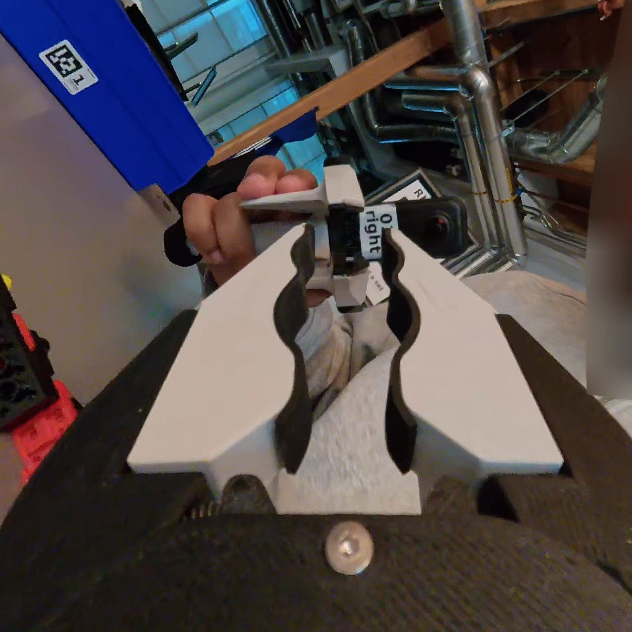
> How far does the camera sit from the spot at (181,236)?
approx. 26.0 centimeters
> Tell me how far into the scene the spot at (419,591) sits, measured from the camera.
approx. 5.0 centimeters
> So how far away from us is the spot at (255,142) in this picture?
approx. 275.1 centimeters
